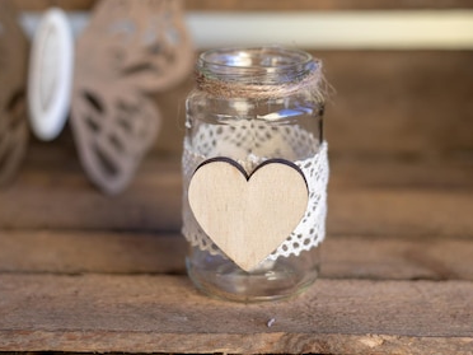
approx. length of the glass jar seen at x=252, y=136 (cm) = 11.2
camera-to-glass jar seen at x=252, y=136 distance (cm) = 57.0
breadth of the heart-shaped wood cutout seen at x=248, y=206 (cm) = 4.8
the glass jar seen at x=252, y=136 width, estimated (cm) = 6.3
the heart-shaped wood cutout seen at x=248, y=206 depth estimate (cm) = 50.6
the lace ribbon on jar seen at x=246, y=155 depth from viewpoint (cm) = 56.2
